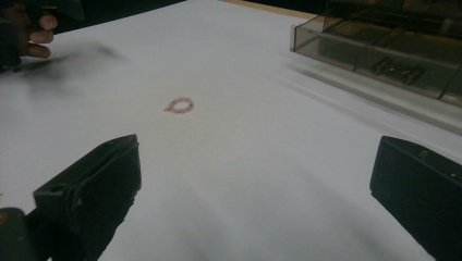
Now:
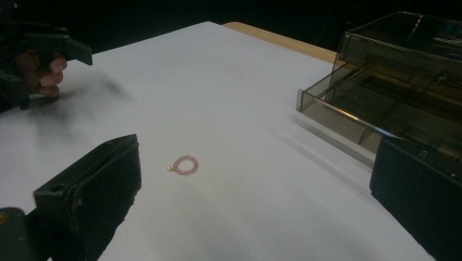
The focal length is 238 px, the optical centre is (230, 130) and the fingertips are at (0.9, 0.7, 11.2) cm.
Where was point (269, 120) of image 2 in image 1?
[264, 67]
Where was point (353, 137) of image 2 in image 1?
[348, 64]
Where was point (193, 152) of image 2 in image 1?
[188, 94]
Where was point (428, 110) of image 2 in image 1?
[422, 37]
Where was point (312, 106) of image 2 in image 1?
[306, 46]
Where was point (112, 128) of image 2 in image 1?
[107, 83]
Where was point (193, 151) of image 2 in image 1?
[188, 94]
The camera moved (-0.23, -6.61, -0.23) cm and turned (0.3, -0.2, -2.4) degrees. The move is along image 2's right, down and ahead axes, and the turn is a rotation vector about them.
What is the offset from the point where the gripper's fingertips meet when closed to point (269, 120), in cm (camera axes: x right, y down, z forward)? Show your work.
Match in image 1: (264, 67)
Lens distortion: small
Without the rotation = (264, 67) rotated by (-0.3, 0.2, 2.4) degrees = (267, 70)
Parallax in y = 70 − 120 = -50 px
Pixels from centre = 70 − 130 = -60 px
Depth = (focal length × move down − pixels from centre × move ahead) / parallax = (238 × (-6.61) − (-60) × (-0.23)) / (-50) = (-1573.18 − 13.8) / (-50) = -1586.98 / (-50) = 31.7 cm
Right of the camera = (x − centre x) × depth / focal length = (269 − 230) × 31.7 / 238 = 5.2 cm
Down from the camera = (y − centre y) × depth / focal length = (120 − 130) × 31.7 / 238 = -1.3 cm
Offset = (right, down, depth) − fingertips = (5.2, -1.3, 31.7) − (0.9, 0.7, 11.2) = (4.3, -2.0, 20.5) cm
Between the fingers? no
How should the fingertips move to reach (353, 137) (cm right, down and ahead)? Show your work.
Match in image 1: (348, 64)
Lens distortion: small
Without the rotation = (348, 64) rotated by (-0.3, 0.2, 2.4) degrees = (352, 70)
Parallax in y = 70 − 137 = -67 px
Pixels from centre = 70 − 130 = -60 px
Depth = (focal length × move down − pixels from centre × move ahead) / parallax = (238 × (-6.61) − (-60) × (-0.23)) / (-67) = (-1573.18 − 13.8) / (-67) = -1586.98 / (-67) = 23.7 cm
Right of the camera = (x − centre x) × depth / focal length = (353 − 230) × 23.7 / 238 = 12.2 cm
Down from the camera = (y − centre y) × depth / focal length = (137 − 130) × 23.7 / 238 = 0.7 cm
Offset = (right, down, depth) − fingertips = (12.2, 0.7, 23.7) − (0.9, 0.7, 11.2) = (11.3, 0.0, 12.5) cm
Between the fingers? no
